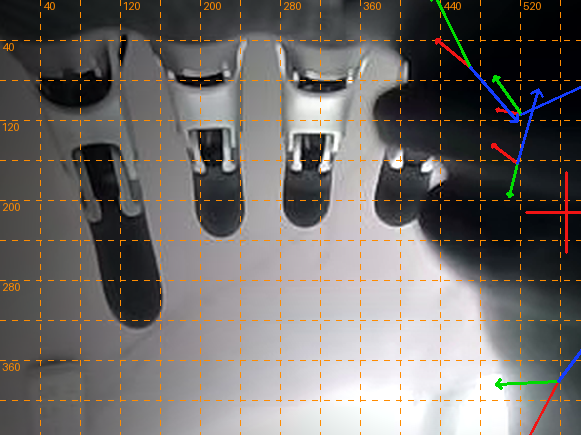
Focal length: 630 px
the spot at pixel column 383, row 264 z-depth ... 101.7 cm
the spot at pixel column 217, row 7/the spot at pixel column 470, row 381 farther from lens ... the spot at pixel column 470, row 381
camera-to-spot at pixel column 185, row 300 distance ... 88.6 cm
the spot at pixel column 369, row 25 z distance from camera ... 6.7 cm
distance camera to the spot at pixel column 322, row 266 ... 96.3 cm
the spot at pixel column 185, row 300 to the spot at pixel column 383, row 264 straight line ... 32.9 cm
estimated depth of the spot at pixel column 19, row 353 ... 82.2 cm
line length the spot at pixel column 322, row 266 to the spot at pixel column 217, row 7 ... 89.2 cm
